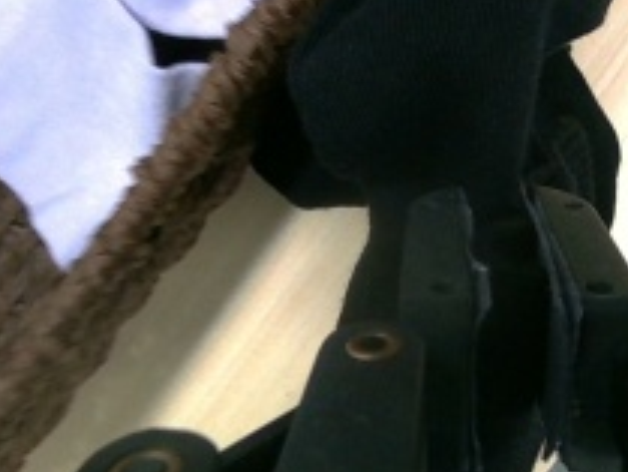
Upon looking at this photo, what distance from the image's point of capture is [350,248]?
0.824ft

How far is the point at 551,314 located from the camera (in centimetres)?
8.3

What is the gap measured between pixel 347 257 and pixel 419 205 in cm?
14.7

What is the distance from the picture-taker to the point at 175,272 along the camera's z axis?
0.828 ft

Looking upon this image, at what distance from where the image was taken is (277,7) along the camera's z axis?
11.5cm

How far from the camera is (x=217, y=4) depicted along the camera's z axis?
0.20 m

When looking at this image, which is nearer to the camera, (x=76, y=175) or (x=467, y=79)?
(x=467, y=79)

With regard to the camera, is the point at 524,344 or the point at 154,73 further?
the point at 154,73

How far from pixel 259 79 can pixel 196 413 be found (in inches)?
7.43

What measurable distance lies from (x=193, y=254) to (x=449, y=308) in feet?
0.60

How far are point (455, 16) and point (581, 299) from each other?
4.9 cm

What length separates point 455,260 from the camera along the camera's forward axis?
0.09m

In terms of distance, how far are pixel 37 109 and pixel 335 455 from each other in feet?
0.66

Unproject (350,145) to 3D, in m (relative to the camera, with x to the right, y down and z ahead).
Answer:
(0.007, -0.016, 0.118)

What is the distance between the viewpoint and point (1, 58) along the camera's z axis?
223 mm

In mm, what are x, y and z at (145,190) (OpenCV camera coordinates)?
(-29, -8, 122)

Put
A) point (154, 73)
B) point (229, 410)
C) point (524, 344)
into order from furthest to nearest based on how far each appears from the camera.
point (229, 410) → point (154, 73) → point (524, 344)

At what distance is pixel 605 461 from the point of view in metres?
0.08

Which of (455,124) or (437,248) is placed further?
(455,124)

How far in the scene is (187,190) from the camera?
0.14m

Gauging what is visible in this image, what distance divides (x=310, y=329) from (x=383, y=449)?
20.2cm

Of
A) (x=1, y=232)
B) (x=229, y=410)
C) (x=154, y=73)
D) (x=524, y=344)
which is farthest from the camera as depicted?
(x=229, y=410)

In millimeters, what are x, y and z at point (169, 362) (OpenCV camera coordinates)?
(-52, 47, 262)
